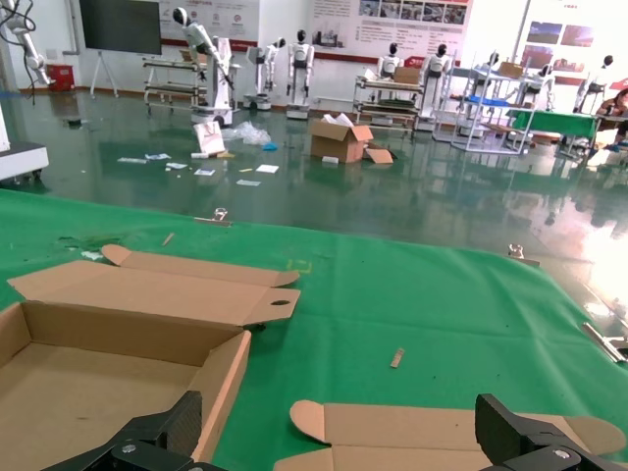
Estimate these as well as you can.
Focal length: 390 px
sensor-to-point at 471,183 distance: 3.6 m
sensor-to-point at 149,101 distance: 5.5 m
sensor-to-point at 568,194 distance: 3.6 m
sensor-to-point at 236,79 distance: 5.5 m
